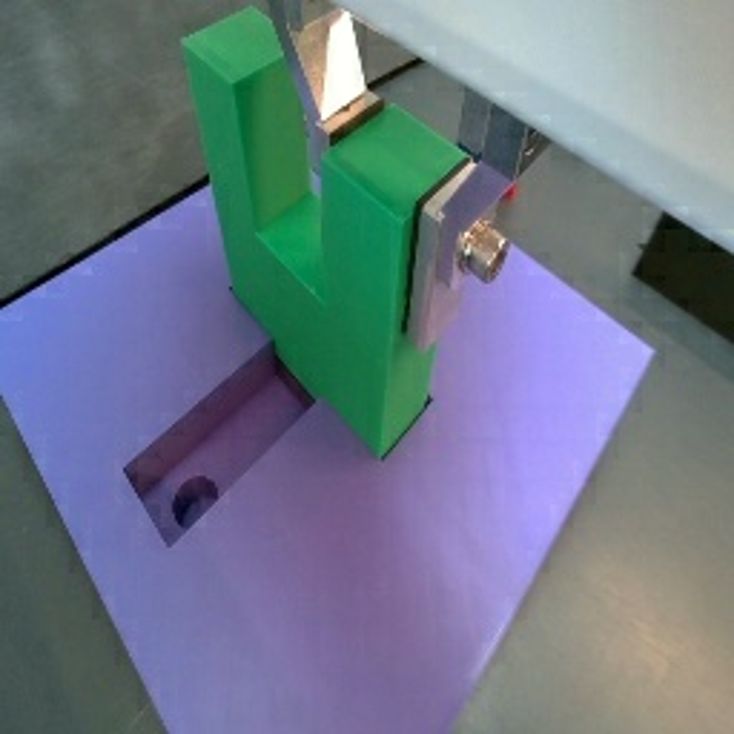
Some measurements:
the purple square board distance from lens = 156 millimeters.
